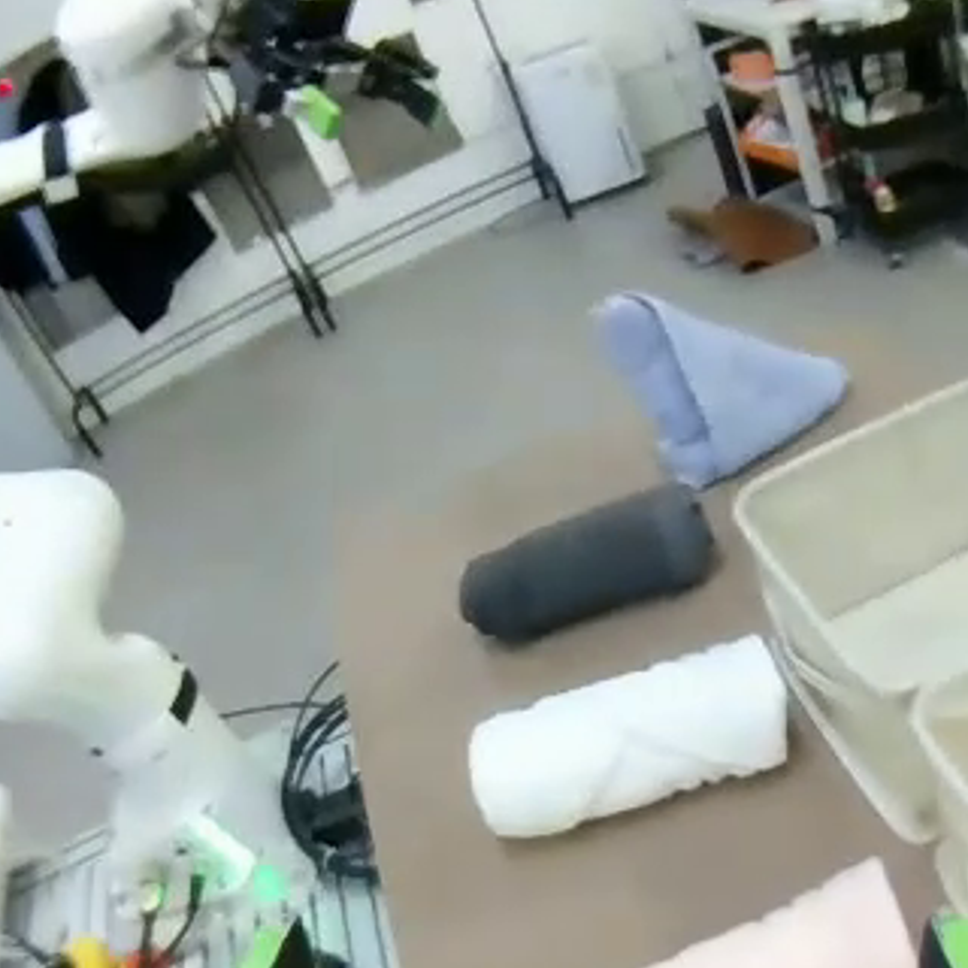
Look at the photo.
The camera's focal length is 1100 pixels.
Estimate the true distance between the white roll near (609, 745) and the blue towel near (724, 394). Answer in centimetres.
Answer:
38 centimetres.
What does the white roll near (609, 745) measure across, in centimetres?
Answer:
8 centimetres.
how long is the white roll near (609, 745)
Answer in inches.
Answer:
8 inches.
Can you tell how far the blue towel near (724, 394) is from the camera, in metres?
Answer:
0.93 metres.
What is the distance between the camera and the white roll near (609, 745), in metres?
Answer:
0.70 metres.
